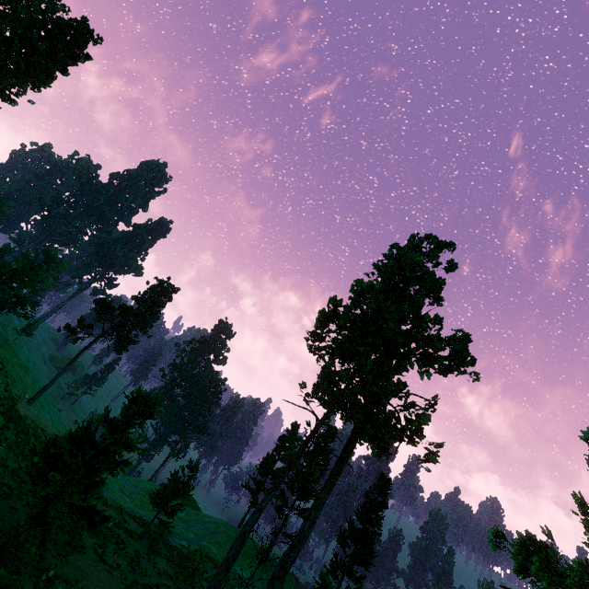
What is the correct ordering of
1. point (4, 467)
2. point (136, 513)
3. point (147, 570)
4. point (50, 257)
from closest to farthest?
point (4, 467) < point (147, 570) < point (136, 513) < point (50, 257)

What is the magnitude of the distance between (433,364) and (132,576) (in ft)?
83.8

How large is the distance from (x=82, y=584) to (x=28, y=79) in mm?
45974

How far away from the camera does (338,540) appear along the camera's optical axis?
3412 cm

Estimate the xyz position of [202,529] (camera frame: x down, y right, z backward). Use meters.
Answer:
(28.24, -11.00, -35.38)

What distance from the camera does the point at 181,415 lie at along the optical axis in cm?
6688

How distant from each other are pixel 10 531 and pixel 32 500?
2.69 meters

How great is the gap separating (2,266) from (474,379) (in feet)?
226

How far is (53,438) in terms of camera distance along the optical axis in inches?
565

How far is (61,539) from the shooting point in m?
16.1

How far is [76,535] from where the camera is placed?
1714 centimetres

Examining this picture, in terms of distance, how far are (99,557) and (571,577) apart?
22.5 metres

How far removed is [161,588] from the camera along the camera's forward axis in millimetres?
17531

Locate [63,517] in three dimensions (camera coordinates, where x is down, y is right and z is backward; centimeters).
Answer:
(1339, -1383, -1767)

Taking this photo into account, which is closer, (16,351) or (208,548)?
(208,548)

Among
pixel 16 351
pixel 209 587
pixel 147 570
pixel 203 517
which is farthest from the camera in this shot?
pixel 16 351

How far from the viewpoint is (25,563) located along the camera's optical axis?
13680 millimetres

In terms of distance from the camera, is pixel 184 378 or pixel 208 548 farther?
pixel 184 378

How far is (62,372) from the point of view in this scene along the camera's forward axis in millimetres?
39125

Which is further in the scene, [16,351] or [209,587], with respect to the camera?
[16,351]

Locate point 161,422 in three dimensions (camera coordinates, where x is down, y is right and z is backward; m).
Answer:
(34.47, -35.70, -79.06)

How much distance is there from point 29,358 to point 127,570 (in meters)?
70.8

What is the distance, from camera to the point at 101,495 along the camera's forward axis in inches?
1092
